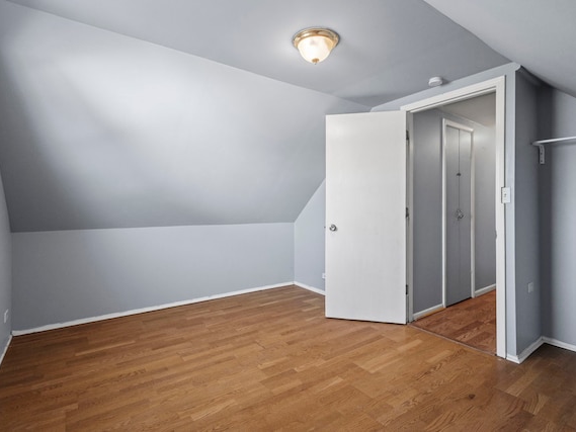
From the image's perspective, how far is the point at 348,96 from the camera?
317cm

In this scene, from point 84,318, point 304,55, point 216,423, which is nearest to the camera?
point 216,423

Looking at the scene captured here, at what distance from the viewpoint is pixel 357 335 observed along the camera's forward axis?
287 cm

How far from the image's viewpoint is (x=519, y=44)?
1.77m

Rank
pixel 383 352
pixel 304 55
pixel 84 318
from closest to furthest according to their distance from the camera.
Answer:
1. pixel 304 55
2. pixel 383 352
3. pixel 84 318

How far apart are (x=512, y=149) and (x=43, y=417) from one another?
11.4 ft

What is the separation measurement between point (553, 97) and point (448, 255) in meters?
1.81

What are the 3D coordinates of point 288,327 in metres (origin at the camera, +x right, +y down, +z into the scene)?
(0.00, 1.07, 3.09)

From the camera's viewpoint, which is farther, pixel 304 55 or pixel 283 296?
pixel 283 296

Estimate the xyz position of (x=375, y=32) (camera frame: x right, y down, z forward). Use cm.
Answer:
(54, -114, 199)

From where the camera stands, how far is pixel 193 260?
3.89 meters

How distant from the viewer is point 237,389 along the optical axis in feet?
6.74

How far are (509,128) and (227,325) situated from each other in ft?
9.65

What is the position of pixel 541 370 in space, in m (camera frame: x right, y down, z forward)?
(1.78, 1.09, 2.25)

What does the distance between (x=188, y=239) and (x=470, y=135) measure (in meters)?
3.73

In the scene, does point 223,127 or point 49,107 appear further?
point 223,127

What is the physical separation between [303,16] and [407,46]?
79 cm

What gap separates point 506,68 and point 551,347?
2.25 meters

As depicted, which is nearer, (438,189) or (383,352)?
(383,352)

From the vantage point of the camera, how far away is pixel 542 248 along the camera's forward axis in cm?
267

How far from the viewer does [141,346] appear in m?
2.70

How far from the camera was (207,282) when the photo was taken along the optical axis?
157 inches

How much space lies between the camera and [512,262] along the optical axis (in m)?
2.37
